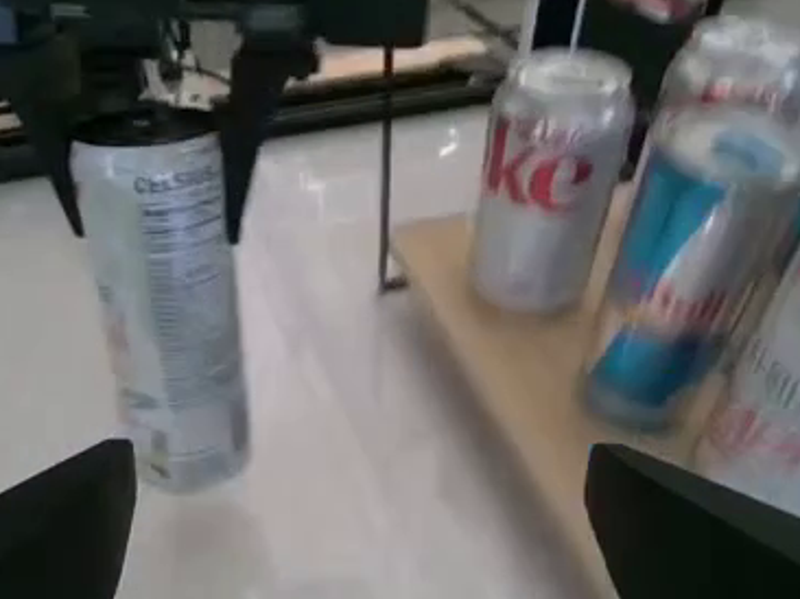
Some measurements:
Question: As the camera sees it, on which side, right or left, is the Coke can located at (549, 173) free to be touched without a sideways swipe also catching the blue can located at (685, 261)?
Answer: Left

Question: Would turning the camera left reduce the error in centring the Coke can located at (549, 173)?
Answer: No

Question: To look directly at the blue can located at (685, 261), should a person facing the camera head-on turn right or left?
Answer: Left

